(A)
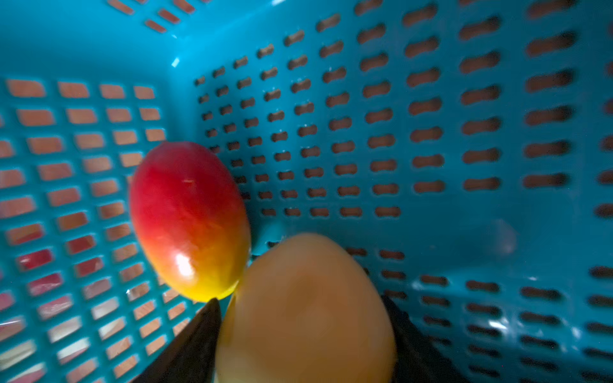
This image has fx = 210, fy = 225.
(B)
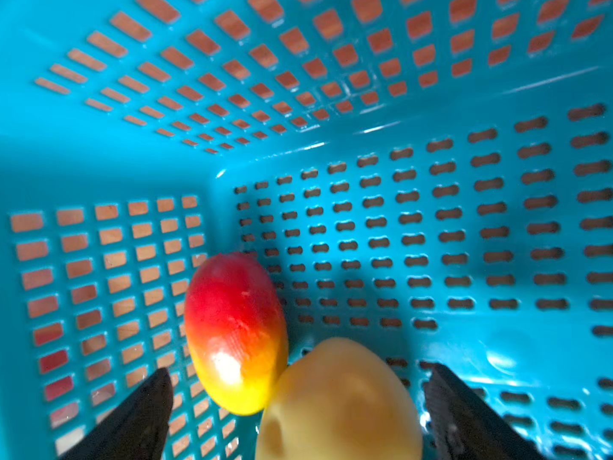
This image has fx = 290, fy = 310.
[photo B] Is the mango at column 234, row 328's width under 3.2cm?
no

